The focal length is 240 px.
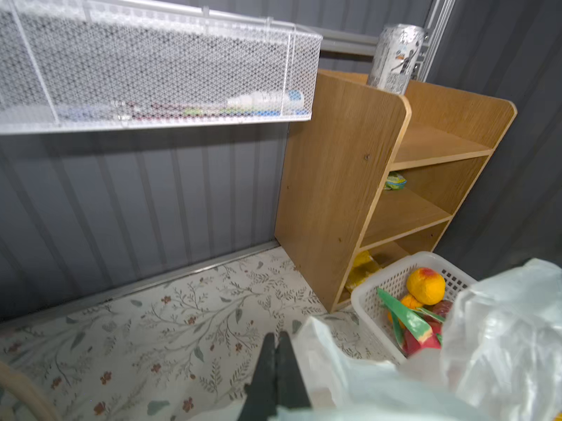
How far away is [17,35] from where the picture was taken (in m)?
0.197

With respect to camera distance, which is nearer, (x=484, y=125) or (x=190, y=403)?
(x=190, y=403)

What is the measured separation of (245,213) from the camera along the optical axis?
23.53 inches

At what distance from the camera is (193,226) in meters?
0.540

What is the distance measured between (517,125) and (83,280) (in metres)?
0.921

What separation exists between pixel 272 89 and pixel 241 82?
47 mm

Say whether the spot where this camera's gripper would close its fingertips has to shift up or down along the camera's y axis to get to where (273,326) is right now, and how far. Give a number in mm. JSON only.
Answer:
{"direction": "down", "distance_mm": 166}

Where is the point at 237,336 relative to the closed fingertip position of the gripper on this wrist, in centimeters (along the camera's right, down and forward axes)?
(-8.0, 17.5, 35.4)

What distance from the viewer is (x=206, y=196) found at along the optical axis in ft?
1.704

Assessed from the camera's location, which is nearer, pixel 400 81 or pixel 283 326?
pixel 400 81

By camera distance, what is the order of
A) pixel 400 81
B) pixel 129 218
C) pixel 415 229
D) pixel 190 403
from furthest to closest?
pixel 415 229 → pixel 129 218 → pixel 190 403 → pixel 400 81

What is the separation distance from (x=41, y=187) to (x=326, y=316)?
552 mm

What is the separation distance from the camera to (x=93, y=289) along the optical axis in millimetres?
498

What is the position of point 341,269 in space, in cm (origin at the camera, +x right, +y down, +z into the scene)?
(11.4, 10.5, 44.9)

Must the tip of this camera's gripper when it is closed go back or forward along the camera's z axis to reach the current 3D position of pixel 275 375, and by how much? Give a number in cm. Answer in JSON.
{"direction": "back", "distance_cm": 2.3}

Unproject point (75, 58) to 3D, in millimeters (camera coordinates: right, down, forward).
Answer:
(-201, -139, 226)

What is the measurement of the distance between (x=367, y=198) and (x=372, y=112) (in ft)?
0.383

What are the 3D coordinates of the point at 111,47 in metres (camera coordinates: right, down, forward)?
(-0.175, -0.157, 0.239)

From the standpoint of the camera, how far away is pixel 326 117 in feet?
1.378

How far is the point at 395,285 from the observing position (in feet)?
1.645

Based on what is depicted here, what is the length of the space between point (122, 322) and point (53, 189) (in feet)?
0.824

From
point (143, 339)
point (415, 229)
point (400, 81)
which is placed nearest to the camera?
point (400, 81)

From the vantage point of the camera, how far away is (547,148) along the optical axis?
44.9cm

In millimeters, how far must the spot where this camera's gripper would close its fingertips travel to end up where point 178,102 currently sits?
300

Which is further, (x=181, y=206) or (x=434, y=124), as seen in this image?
(x=434, y=124)

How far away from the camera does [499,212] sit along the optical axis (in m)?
0.527

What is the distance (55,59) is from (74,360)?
0.428m
